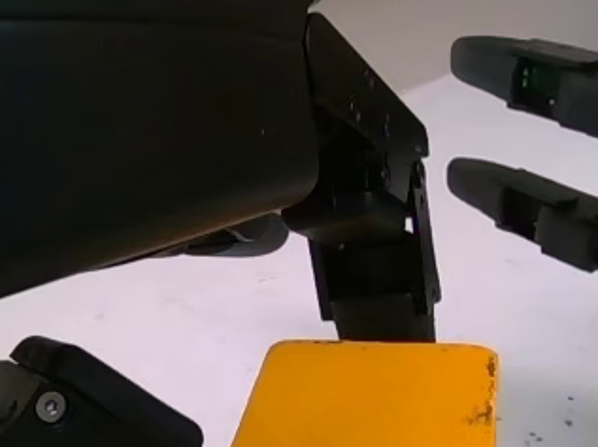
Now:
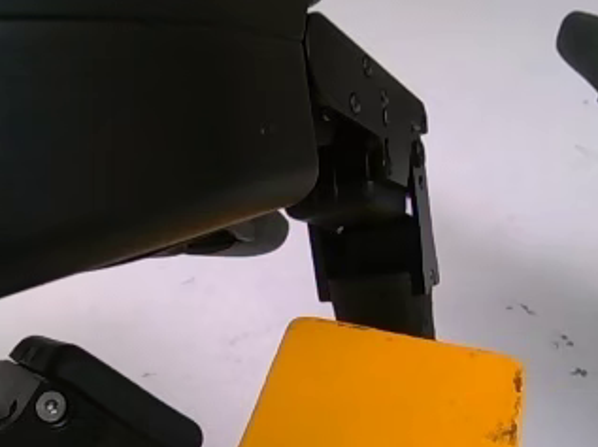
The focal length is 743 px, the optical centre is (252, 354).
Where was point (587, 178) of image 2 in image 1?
[522, 287]
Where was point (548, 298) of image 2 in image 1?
[510, 403]
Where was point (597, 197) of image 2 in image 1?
[533, 302]
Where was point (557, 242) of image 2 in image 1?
[507, 350]
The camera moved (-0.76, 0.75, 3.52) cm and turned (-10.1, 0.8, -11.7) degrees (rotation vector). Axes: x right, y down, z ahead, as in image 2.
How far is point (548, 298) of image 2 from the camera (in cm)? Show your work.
In image 1: (510, 403)
Lens distortion: small
With the camera's turn undone = (510, 403) rotated by (10.1, -0.8, 11.7) degrees = (496, 323)
Parallax in x = 496 - 548 = -52 px
Pixels from centre = 496 - 252 = 244 px
Depth = (focal length × move right - pixels from centre × move ahead) / parallax = (743 × (-0.76) - 244 × 3.52) / (-52) = (-564.68 - 858.88) / (-52) = -1423.56 / (-52) = 27.4 cm
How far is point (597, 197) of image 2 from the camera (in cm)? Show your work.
In image 1: (533, 302)
Lens distortion: small
With the camera's turn undone = (533, 302) rotated by (10.1, -0.8, 11.7) degrees = (545, 228)
Parallax in x = 545 - 597 = -52 px
Pixels from centre = 545 - 252 = 293 px
Depth = (focal length × move right - pixels from centre × move ahead) / parallax = (743 × (-0.76) - 293 × 3.52) / (-52) = (-564.68 - 1031.36) / (-52) = -1596.04 / (-52) = 30.7 cm
